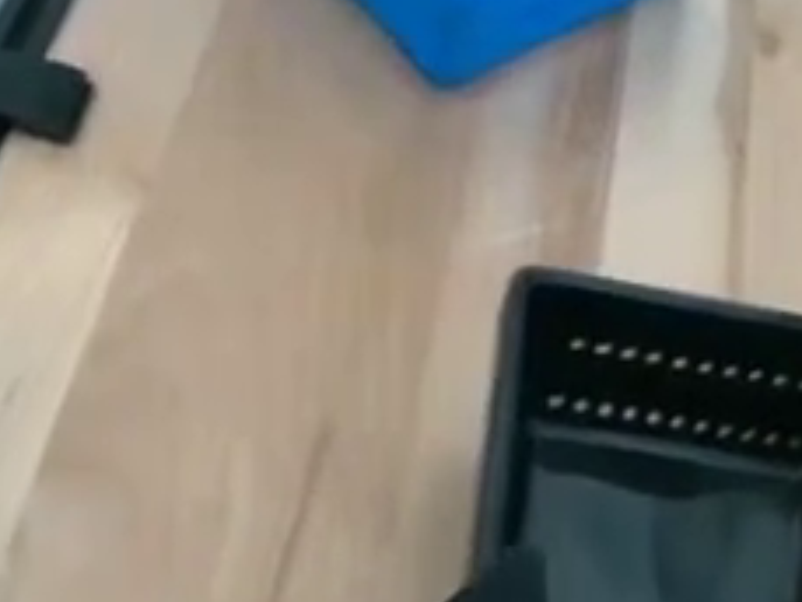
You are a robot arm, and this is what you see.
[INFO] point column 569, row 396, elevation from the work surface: 1 inch
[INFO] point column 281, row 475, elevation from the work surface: 0 inches
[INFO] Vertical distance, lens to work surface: 11 inches
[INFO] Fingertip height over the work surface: 7 inches
